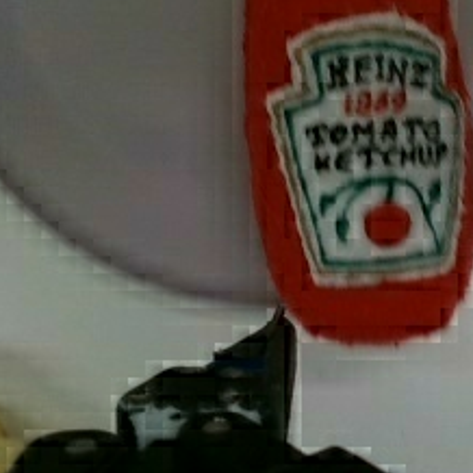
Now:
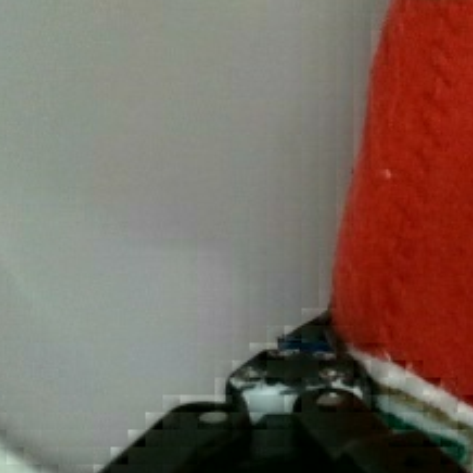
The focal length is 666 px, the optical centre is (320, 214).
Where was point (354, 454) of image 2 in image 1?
on the gripper
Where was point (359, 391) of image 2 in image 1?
on the gripper
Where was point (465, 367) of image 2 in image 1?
out of view
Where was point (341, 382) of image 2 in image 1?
on the gripper
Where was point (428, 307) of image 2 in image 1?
out of view
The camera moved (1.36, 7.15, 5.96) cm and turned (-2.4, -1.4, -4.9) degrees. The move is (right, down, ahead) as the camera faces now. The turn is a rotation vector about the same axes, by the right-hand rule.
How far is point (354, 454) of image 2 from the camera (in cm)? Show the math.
In image 1: it moves with the camera, so can't triangulate
Estimated depth ≈ 8.4 cm
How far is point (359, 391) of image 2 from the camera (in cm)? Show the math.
In image 1: it moves with the camera, so can't triangulate
Estimated depth ≈ 11.8 cm
